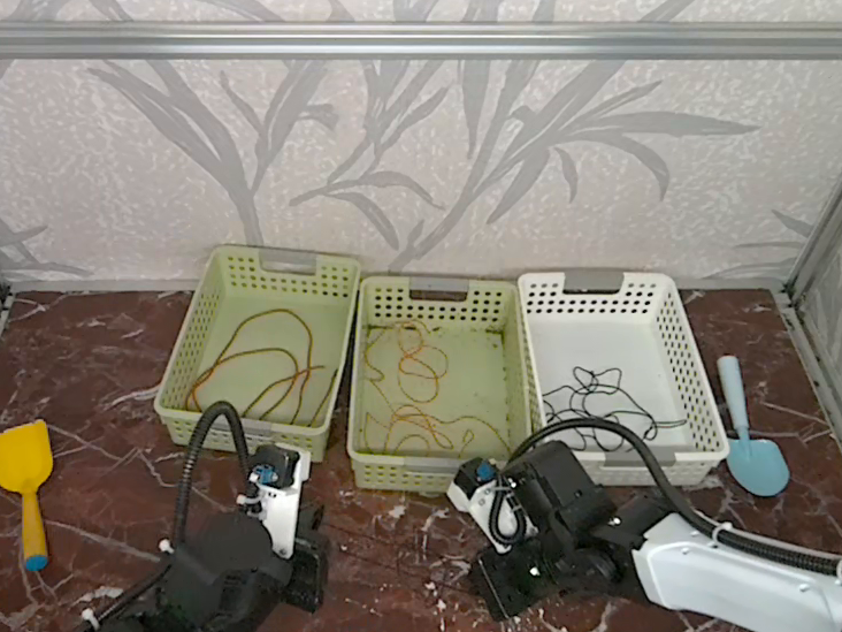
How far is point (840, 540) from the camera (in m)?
0.98
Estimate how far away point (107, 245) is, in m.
1.23
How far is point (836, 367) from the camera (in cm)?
120.3
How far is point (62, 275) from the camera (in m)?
1.26
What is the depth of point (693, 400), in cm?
105.4
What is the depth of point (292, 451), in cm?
71.6
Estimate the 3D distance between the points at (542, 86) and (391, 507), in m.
0.54
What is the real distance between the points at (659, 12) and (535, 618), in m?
0.70
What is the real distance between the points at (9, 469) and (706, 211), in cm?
99.0
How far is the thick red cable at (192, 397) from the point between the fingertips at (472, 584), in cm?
43.2
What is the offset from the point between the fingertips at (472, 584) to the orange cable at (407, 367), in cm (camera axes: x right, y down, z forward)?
-5.5, -22.9, 23.9
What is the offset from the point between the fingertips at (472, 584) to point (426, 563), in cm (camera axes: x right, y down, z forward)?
-4.4, -0.7, 6.4
